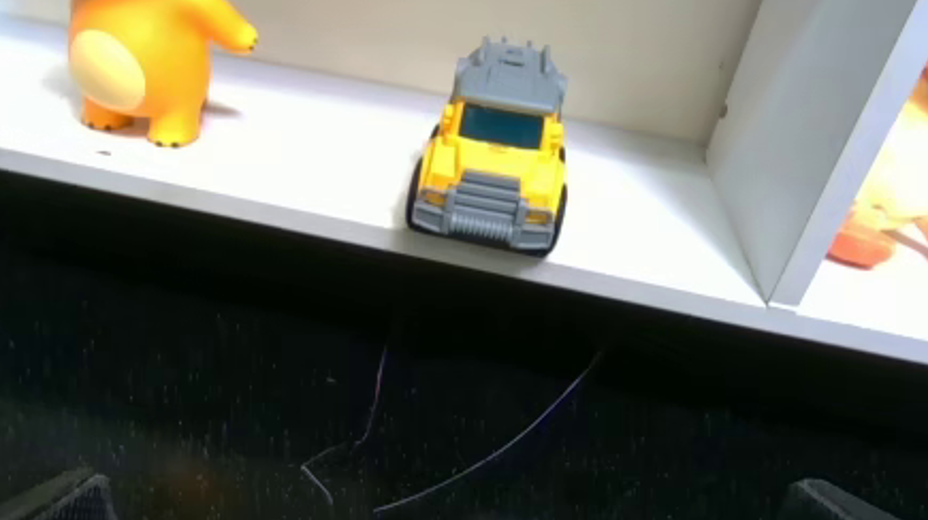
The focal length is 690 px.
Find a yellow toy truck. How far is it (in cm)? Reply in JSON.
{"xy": [487, 190], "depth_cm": 26.2}
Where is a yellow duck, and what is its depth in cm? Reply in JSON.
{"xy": [914, 177], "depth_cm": 32.5}
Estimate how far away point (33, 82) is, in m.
0.40
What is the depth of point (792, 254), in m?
0.28
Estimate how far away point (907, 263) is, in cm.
33.8
